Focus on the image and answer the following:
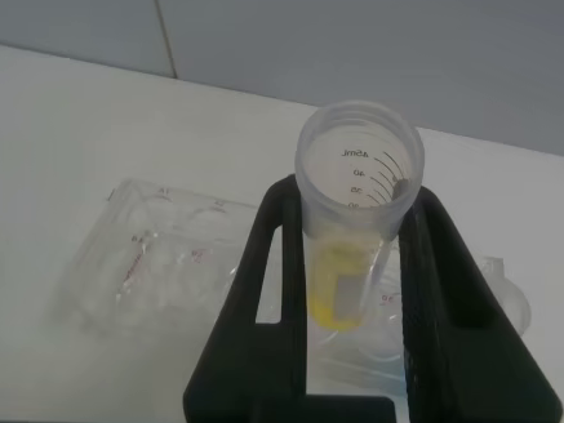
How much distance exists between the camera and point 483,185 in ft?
1.17

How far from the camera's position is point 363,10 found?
0.33 m

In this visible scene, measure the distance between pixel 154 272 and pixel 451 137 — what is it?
0.29 metres

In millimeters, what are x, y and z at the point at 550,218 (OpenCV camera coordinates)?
(227, 6, 336)

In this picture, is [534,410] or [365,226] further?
[365,226]

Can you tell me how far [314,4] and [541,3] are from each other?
167 millimetres

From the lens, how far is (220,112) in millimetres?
405

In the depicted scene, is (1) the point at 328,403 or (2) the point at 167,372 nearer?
(1) the point at 328,403

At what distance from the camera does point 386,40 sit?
1.113 feet

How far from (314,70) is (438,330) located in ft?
1.12

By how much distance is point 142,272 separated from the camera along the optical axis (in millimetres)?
309

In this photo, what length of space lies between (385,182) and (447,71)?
27.7 cm

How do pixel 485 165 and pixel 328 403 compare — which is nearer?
pixel 328 403

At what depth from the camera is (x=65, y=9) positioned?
0.40m

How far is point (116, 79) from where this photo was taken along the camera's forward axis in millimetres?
434

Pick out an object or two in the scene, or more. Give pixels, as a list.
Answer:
- beaker (516,307)

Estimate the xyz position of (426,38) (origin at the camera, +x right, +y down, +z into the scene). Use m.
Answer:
(0.116, -0.140, 0.328)

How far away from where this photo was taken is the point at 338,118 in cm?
10.8
